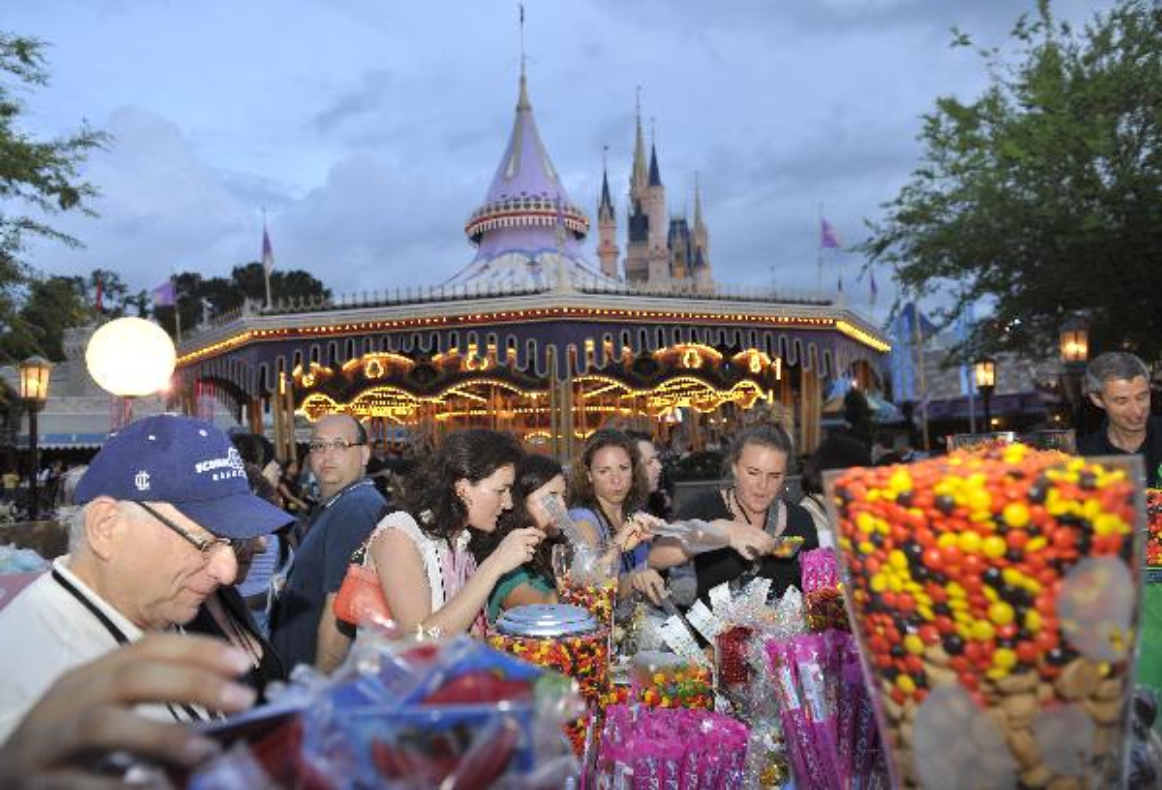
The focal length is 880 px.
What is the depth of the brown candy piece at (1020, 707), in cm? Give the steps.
Endpoints: (1000, 708), (1039, 708)
Physical span ≈ 4.7 cm
Span in pixels = 1039 − 1000 = 39 px
Depth = focal length × physical span ÷ span in pixels = 880 × 4.7 ÷ 39 = 106.1 cm
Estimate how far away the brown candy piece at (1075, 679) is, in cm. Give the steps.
Endpoints: (1056, 679), (1102, 679)
Physical span ≈ 5.5 cm
Span in pixels = 1102 − 1056 = 46 px
Depth = focal length × physical span ÷ span in pixels = 880 × 5.5 ÷ 46 = 105.2 cm
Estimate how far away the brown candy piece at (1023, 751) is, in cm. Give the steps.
Endpoints: (1017, 729), (1031, 768)
Physical span ≈ 5.1 cm
Span in pixels = √((1031 − 1017)² + (768 − 729)²) = 41 px
Depth = focal length × physical span ÷ span in pixels = 880 × 5.1 ÷ 41 = 109.5 cm
